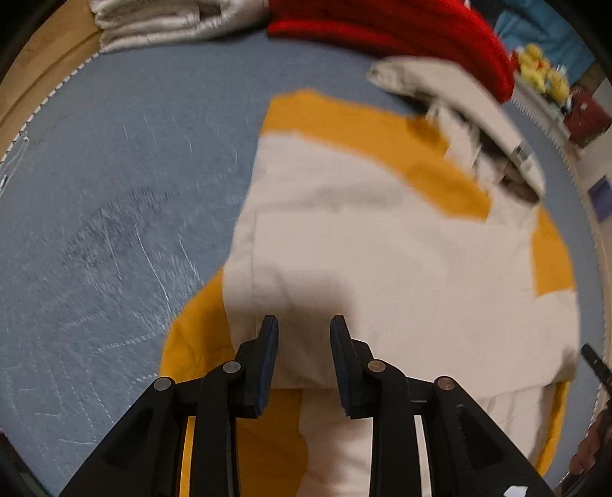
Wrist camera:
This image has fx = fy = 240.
Check whether the distance from the camera to the blue-grey mat seen at (114, 172) is below 30 centimetres. Return JSON.
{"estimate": true}

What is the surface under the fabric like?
A worn, blue-grey padded-looking surface

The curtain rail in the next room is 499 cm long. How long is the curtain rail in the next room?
499 cm

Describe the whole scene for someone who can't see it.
A cloth or garment in white and mustard yellow is spread out in the middle, with the two black fingers of a gripper above its near part. Behind it are a bright red folded textile and a pale one, and there are some small yellow items at the upper right. Part of another black gripper shows at the right edge.

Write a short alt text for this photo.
A black two-fingered gripper reaches over a white and mustard-yellow cloth lying on a blue-grey surface.

From this vantage point, how far off is the point at (344, 375), in cm? Return JSON.
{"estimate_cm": 8.2}

